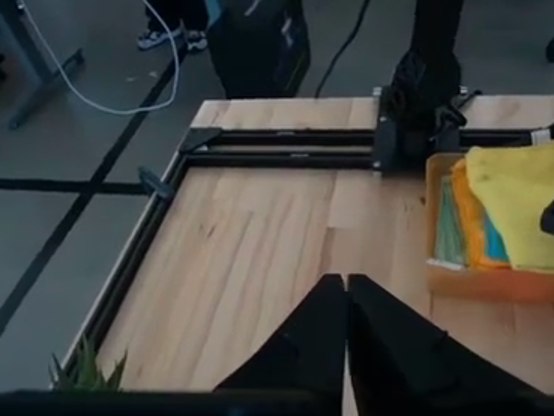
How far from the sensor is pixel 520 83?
84.13 inches

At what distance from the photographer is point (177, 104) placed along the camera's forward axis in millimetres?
2569

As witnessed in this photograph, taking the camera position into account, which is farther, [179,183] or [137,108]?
[137,108]

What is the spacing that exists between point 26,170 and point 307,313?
2.60 metres

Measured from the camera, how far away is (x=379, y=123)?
0.70 metres

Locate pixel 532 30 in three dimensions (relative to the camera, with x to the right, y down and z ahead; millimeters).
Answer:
(1306, -906, 2409)

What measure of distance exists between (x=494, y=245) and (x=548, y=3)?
8.733 feet

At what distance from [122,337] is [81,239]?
148.3 centimetres

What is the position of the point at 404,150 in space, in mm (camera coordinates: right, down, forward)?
(183, -81, 685)

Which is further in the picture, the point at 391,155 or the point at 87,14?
the point at 87,14

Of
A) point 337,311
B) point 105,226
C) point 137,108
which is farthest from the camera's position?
point 137,108

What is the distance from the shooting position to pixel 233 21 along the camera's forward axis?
218.0cm

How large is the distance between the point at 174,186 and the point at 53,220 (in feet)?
5.00

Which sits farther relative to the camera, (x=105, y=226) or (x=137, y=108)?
(x=137, y=108)

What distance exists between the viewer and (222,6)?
2.30 meters

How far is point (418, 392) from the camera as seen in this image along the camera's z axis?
0.06 m

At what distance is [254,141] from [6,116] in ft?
8.08

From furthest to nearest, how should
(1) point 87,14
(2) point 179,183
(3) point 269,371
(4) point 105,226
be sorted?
(1) point 87,14
(4) point 105,226
(2) point 179,183
(3) point 269,371

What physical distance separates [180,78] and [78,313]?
4.950 ft

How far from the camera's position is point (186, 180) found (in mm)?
795

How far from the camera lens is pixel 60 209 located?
2130 millimetres

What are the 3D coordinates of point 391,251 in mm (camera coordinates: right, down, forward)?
(149, 57, 622)

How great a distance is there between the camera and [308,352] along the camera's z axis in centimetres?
6.7
